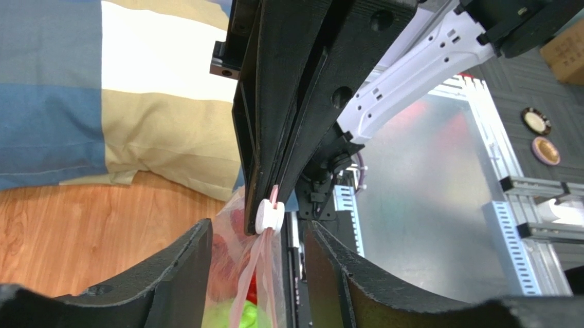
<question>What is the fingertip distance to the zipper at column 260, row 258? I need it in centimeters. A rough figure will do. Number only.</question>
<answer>2</answer>
